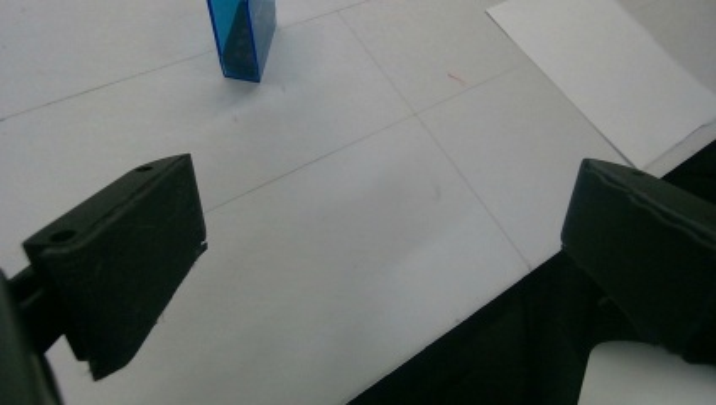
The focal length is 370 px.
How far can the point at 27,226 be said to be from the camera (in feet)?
0.525

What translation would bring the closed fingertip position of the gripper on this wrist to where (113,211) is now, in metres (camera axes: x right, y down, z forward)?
(-0.046, 0.006, -0.046)

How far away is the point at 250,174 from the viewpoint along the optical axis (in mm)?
185

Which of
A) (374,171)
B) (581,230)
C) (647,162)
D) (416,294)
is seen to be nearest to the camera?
(581,230)

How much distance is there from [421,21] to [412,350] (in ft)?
0.682

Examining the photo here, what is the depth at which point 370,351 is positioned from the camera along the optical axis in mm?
161

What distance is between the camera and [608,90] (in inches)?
9.72

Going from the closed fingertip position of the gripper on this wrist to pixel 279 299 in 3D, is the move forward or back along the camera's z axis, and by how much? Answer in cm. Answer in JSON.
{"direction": "forward", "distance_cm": 5.6}

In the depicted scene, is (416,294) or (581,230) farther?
(416,294)

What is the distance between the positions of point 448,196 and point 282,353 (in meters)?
0.113

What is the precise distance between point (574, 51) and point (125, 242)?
0.297m

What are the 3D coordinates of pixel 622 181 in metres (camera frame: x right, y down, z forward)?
(0.053, -0.004, 0.073)

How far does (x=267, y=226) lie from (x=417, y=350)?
0.090 m

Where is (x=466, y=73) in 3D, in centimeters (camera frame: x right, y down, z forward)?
(7.0, -8.3, 23.5)

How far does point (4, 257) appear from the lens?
15.3 centimetres

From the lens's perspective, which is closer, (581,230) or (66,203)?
(581,230)

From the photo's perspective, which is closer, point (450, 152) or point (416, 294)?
point (416, 294)

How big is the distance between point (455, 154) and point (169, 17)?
0.188 metres

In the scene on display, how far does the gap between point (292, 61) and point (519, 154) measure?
0.145m

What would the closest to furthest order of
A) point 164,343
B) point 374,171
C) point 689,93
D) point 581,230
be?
point 581,230
point 164,343
point 374,171
point 689,93

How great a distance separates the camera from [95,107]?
0.617 feet

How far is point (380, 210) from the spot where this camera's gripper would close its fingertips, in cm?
8.2

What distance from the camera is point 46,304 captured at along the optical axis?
5.5cm

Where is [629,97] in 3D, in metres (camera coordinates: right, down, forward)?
(0.184, -0.072, 0.247)

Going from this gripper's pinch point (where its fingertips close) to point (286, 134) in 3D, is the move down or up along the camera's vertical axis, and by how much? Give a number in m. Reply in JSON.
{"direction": "up", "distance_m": 0.032}

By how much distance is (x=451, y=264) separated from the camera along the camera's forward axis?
0.183m

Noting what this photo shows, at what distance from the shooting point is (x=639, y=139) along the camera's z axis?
234mm
